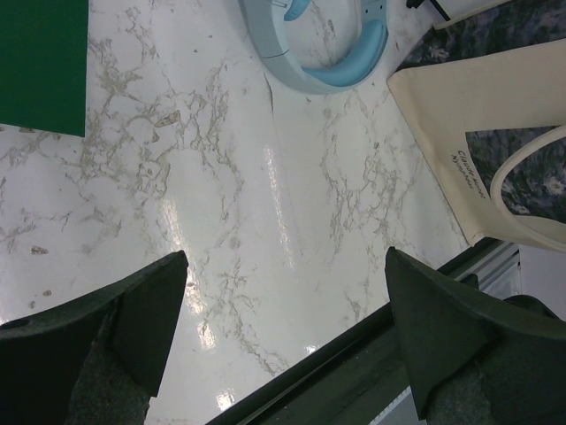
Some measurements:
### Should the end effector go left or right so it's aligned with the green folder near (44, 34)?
left

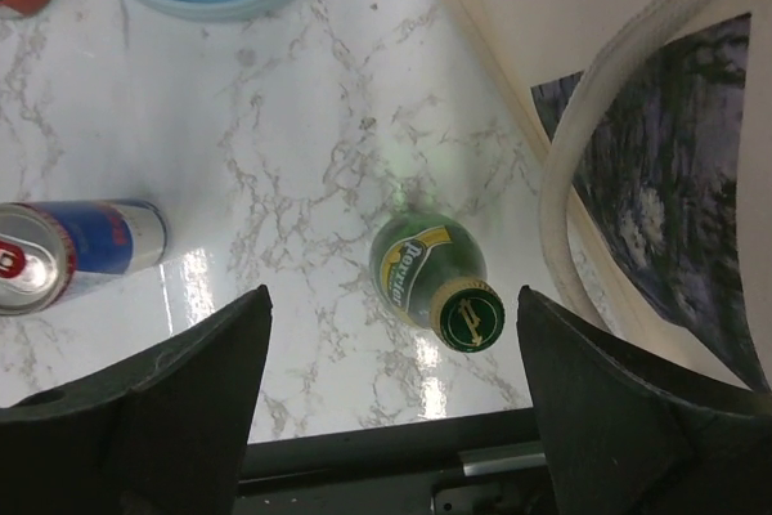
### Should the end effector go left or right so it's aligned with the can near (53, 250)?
left

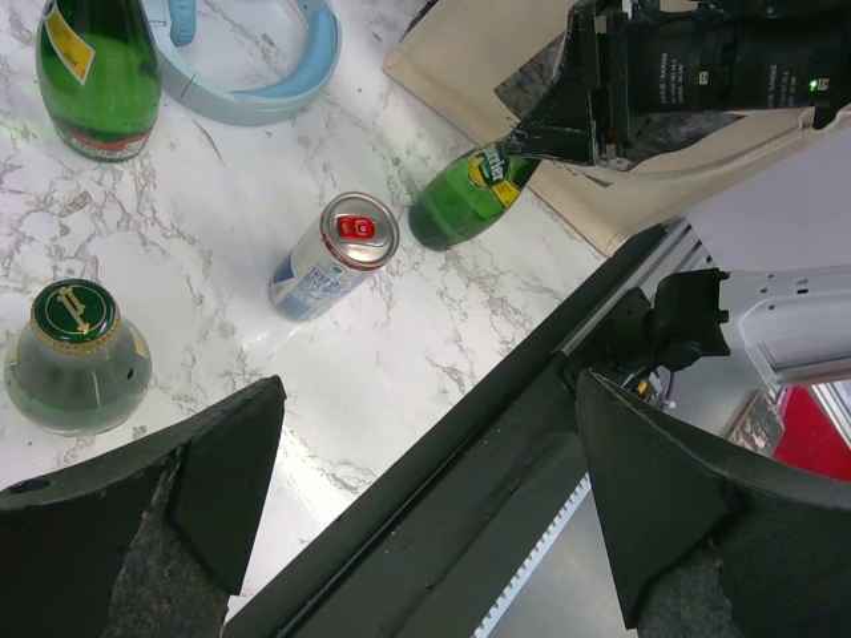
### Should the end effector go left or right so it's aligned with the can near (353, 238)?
left

